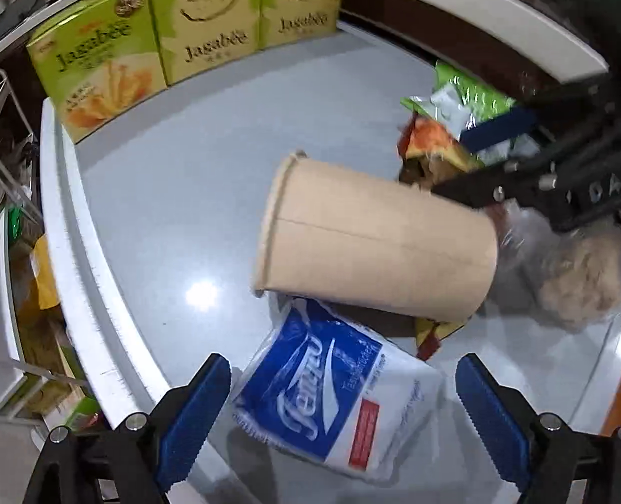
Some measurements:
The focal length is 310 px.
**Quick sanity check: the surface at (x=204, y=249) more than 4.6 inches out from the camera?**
yes

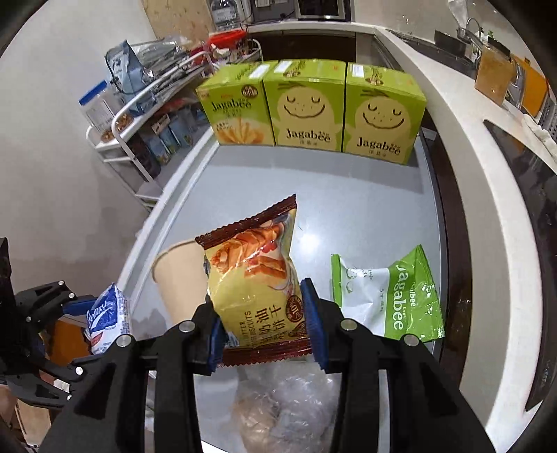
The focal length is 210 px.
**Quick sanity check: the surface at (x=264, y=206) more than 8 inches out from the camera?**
yes

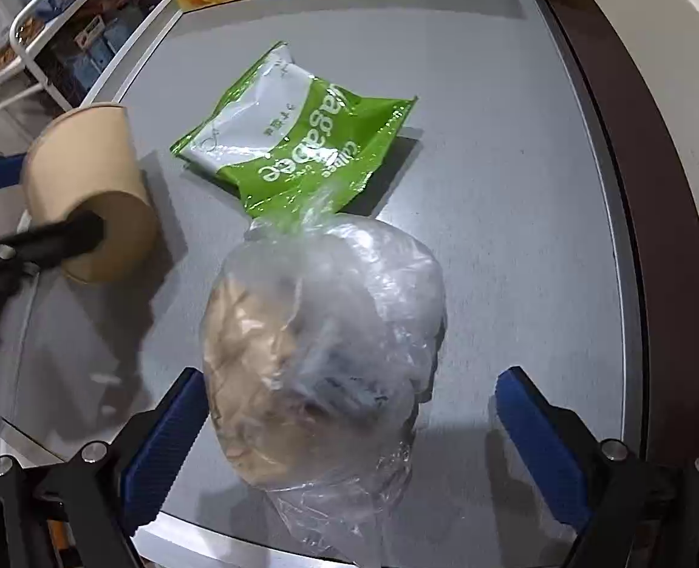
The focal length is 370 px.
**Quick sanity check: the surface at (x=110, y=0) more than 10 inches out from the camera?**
yes

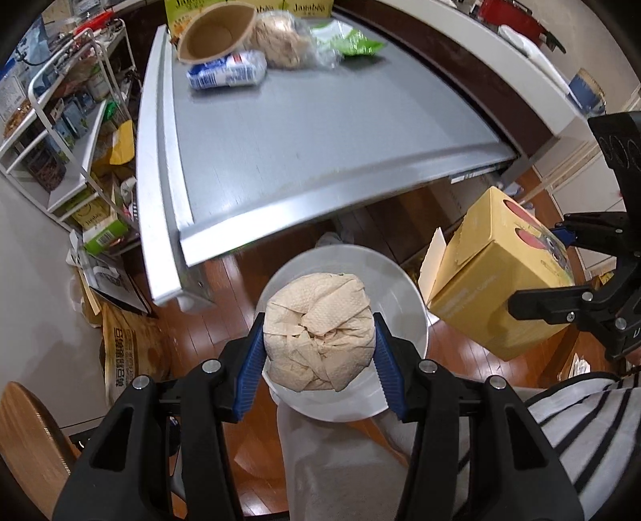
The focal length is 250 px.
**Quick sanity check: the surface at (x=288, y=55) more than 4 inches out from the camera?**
yes

